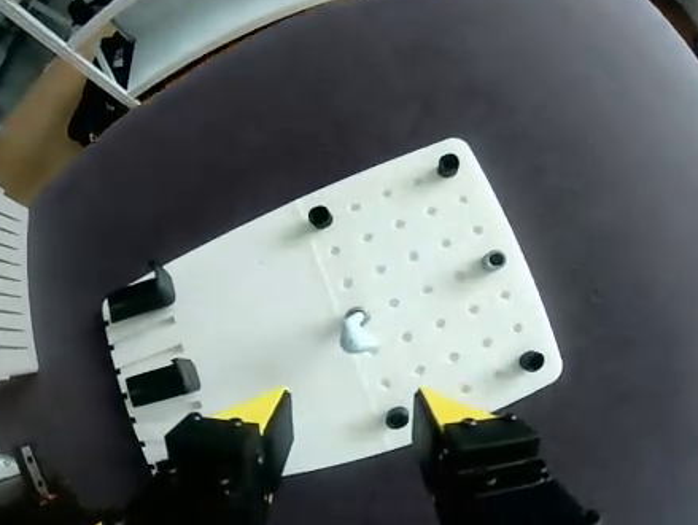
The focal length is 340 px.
- what depth is pixel (148, 177) at
In centimeters, please.
- 24.3 cm.
- Pixel (501, 476) and pixel (422, 134): which one is nearer to the camera?
- Pixel (501, 476).
- What's the camera depth reading for pixel (329, 199) (centimeters)?
- Pixel (329, 199) sits about 20.0 cm away.
